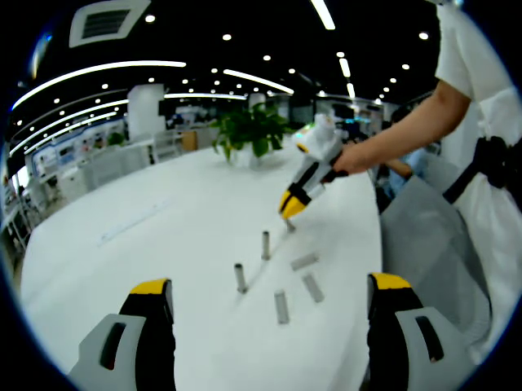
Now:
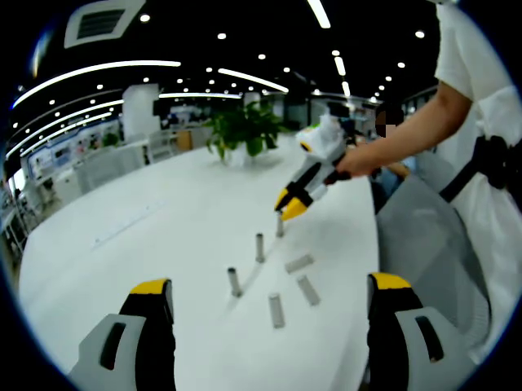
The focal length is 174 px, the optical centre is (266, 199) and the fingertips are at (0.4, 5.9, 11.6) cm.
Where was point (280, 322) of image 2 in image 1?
[285, 318]
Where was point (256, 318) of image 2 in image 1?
[261, 315]
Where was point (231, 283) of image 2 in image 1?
[237, 279]
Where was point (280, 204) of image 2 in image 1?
[284, 204]
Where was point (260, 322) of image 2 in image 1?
[265, 319]
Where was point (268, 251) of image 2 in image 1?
[274, 249]
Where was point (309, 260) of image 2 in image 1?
[314, 258]
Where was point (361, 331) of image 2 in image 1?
[362, 331]
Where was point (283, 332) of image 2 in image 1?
[287, 329]
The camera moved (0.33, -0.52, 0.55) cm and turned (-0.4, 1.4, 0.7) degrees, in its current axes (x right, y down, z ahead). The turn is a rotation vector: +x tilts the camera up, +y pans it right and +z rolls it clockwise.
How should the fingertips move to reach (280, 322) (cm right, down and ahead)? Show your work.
In image 1: (285, 318)
Lens distortion: too large to triangulate
Estimated depth ~ 18.7 cm
Right of the camera ~ 1.8 cm
Down from the camera ~ 16.2 cm
Offset = (right, down, depth) - fingertips = (1.8, 16.2, 18.7) - (0.4, 5.9, 11.6) = (1.4, 10.3, 7.1) cm
Would the fingertips close on that exact spot? no
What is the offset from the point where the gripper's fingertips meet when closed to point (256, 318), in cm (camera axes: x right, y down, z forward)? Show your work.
In image 1: (261, 315)
Lens distortion: too large to triangulate
Estimated depth ~ 19.2 cm
Right of the camera ~ -1.4 cm
Down from the camera ~ 16.0 cm
Offset = (right, down, depth) - fingertips = (-1.4, 16.0, 19.2) - (0.4, 5.9, 11.6) = (-1.8, 10.1, 7.6) cm
Would the fingertips close on that exact spot? no
